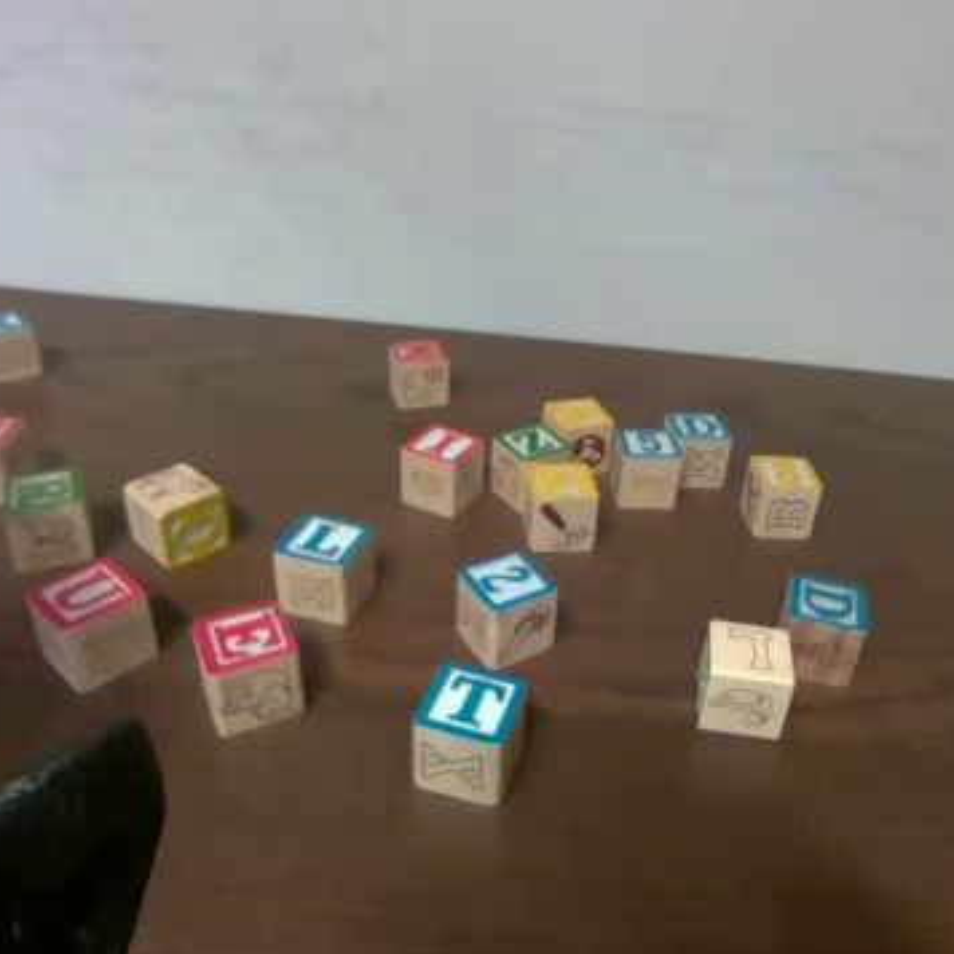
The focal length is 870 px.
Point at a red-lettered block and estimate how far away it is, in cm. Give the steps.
Position in the image: (92, 615)
Edges: (42, 649), (145, 598)
Size in the image = √((145 - 42)² + (649 - 598)²) = 115 px
True size ≈ 3.9 cm
Depth = focal length · true size / size in the image = 870 · 3.9 / 115 = 29.5 cm
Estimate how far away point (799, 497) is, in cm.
42.5
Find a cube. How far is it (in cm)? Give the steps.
Position in the image: (467, 735)
Edges: (452, 794), (483, 671)
Size in the image = √((483 - 452)² + (794 - 671)²) = 127 px
True size ≈ 4.0 cm
Depth = focal length · true size / size in the image = 870 · 4.0 / 127 = 27.4 cm
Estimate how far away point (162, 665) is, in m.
0.32
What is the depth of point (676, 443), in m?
0.45
